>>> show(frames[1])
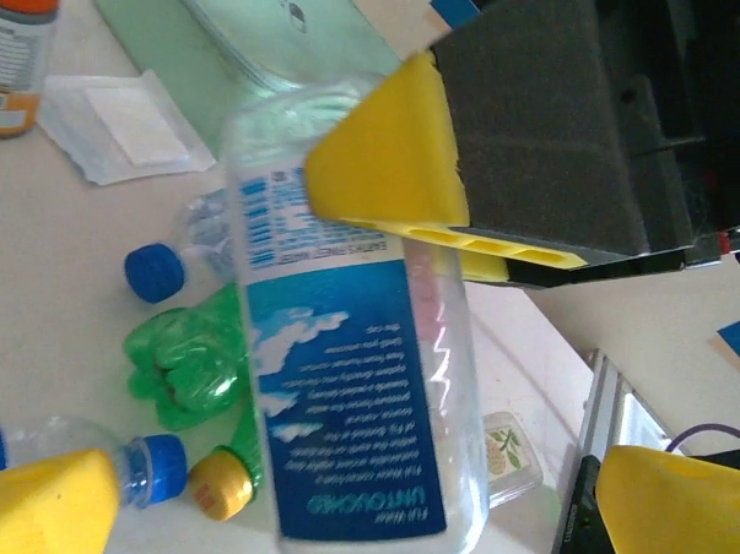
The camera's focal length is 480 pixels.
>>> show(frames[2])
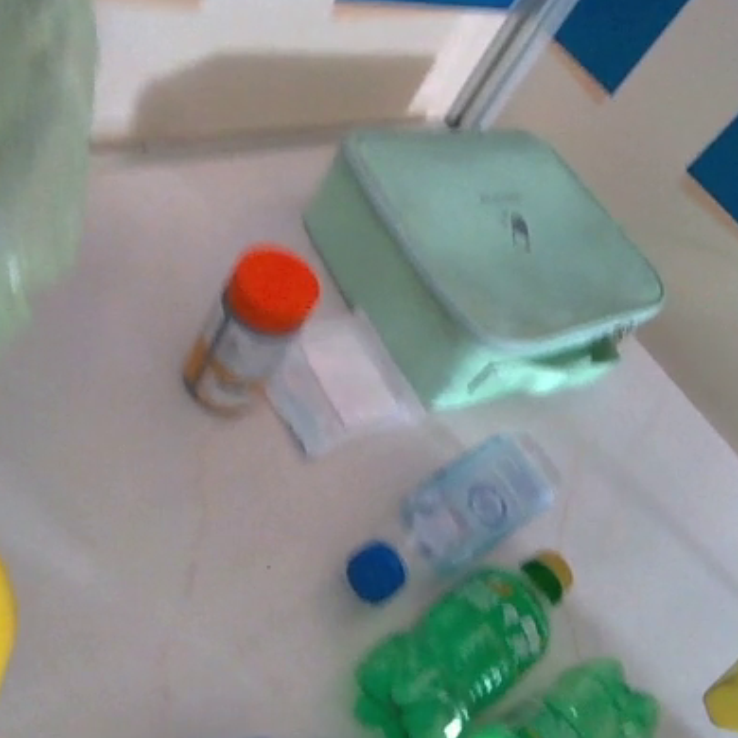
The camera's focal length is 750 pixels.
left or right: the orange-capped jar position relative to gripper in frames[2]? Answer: left
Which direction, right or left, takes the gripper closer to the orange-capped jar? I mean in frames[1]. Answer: left
